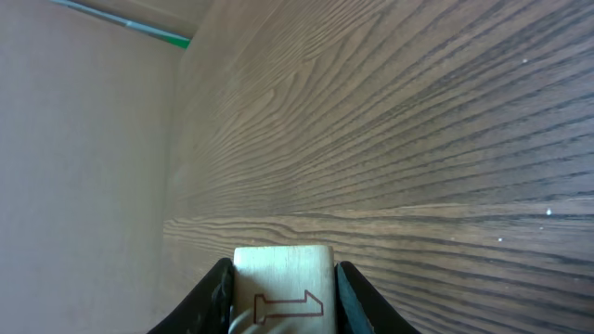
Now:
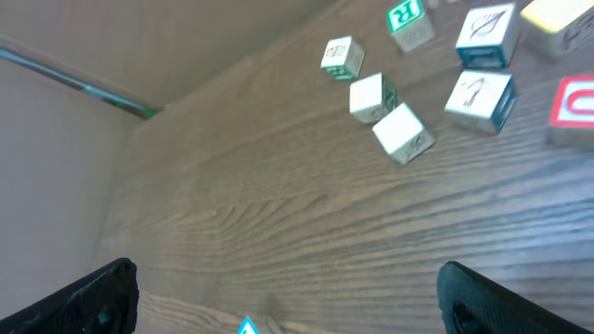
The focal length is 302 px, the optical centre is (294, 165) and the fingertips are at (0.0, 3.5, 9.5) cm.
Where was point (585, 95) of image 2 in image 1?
out of view
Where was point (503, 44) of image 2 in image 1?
out of view
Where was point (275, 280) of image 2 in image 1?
[379, 145]
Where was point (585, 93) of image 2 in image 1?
out of view
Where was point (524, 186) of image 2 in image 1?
out of view
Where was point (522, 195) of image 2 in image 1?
out of view
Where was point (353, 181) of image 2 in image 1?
out of view
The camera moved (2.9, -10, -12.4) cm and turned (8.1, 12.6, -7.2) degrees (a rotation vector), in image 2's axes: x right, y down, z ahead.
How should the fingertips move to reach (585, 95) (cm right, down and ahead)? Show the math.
Match in image 1: out of view, so can't triangulate
Depth by eye ≈ 15.9 cm
Right of the camera ≈ 15.5 cm
Down from the camera ≈ -3.7 cm
Offset = (right, down, depth) - fingertips = (15.5, -3.7, 15.9) - (0.0, 3.5, 9.5) = (15.5, -7.2, 6.4) cm
Is that point where the fingertips would close? no
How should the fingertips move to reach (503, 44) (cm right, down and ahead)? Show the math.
Match in image 1: out of view, so can't triangulate
Depth by eye ≈ 20.1 cm
Right of the camera ≈ 14.1 cm
Down from the camera ≈ -8.1 cm
Offset = (right, down, depth) - fingertips = (14.1, -8.1, 20.1) - (0.0, 3.5, 9.5) = (14.1, -11.6, 10.6) cm
Is that point where the fingertips would close? no
